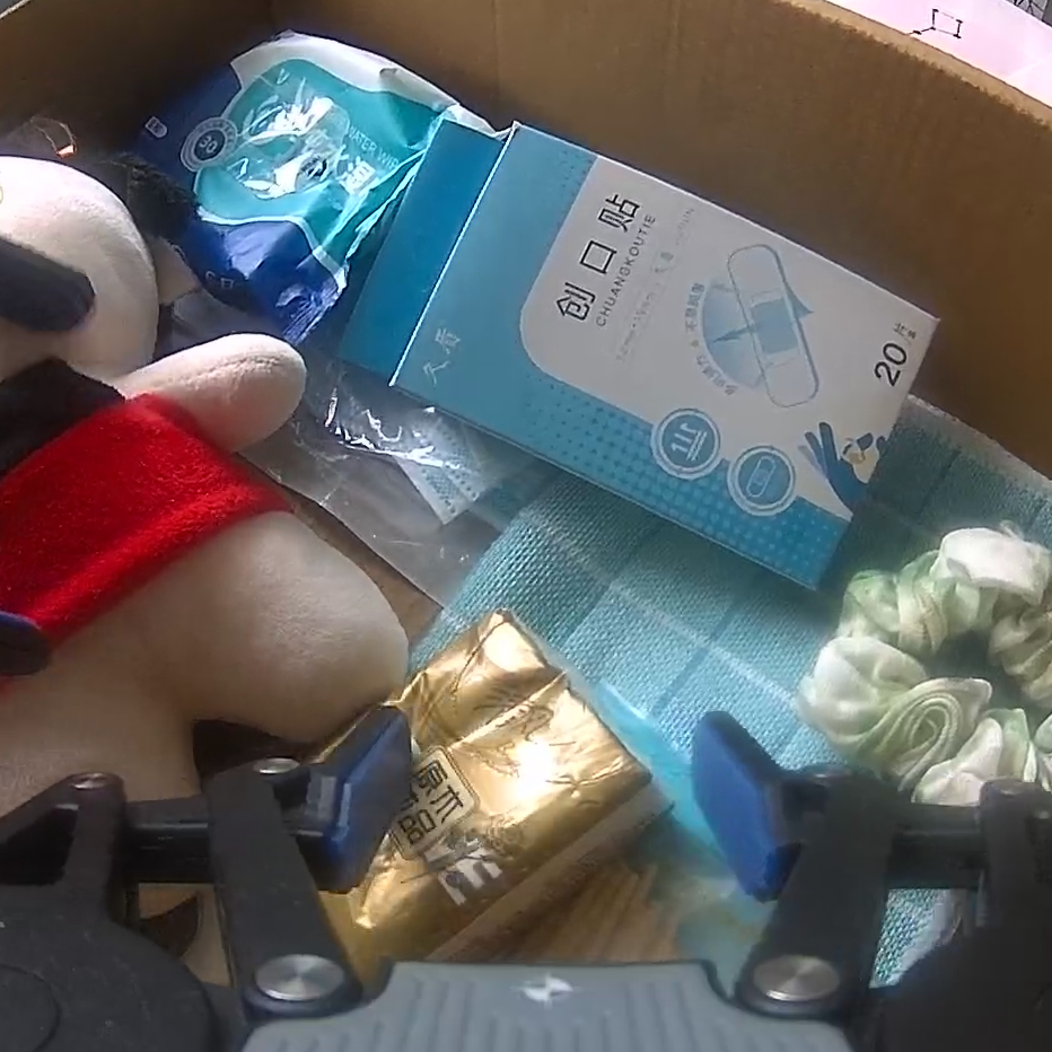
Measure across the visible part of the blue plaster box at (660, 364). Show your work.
Physical size ≈ 7.5 cm
Edge pixels: (601, 486), (734, 215)
Apparent size = √((734 - 601)² + (486 - 215)²) = 302 px
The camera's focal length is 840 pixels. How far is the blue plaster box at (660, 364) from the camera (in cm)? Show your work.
Depth = focal length · physical size / apparent size = 840 · 7.5 / 302 = 20.9 cm
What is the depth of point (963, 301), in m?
0.192
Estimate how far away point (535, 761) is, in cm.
14.4
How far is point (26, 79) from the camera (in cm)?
20.4
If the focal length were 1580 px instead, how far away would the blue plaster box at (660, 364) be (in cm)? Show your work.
Depth = focal length · physical size / apparent size = 1580 · 7.5 / 302 = 39.2 cm
